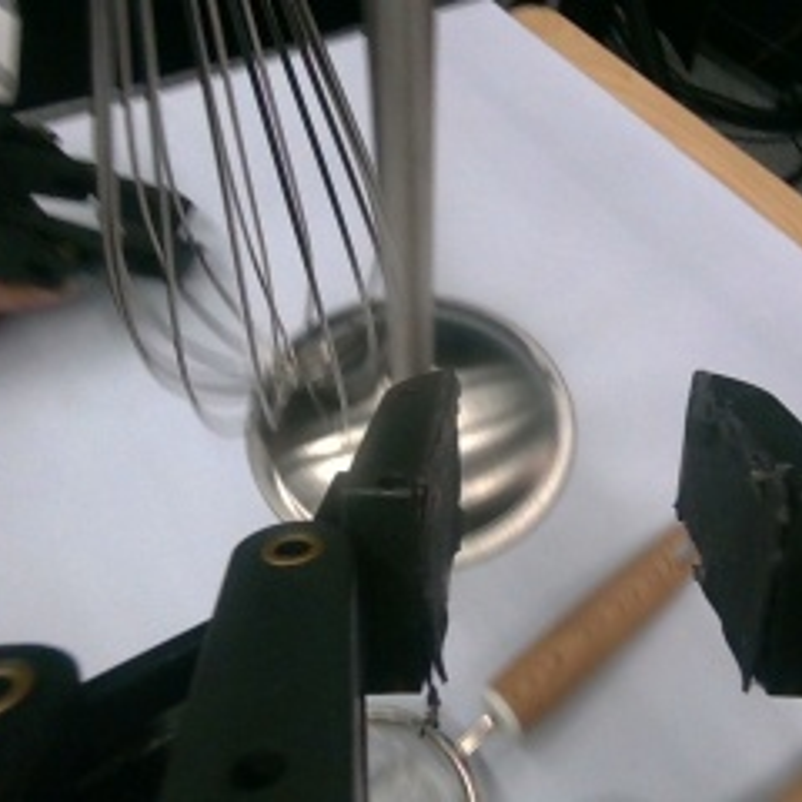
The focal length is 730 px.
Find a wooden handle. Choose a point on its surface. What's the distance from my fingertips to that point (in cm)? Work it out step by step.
Where the fingertips would meet: at (557, 442), depth ≈ 11.2 cm
Wooden handle: at (563, 659), depth ≈ 25.6 cm
Ahead = object depth − fingertip depth = 25.6 − 11.2 = 14.4 cm
Right of the fingertips ≈ 1.3 cm
Down from the fingertips ≈ 8.5 cm
Total distance = √(ahead² + right² + down²) = √(14.4² + 1.3² + 8.5²) = 16.8 cm
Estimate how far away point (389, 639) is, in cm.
7.5
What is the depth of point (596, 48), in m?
0.548
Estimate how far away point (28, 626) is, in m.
0.272
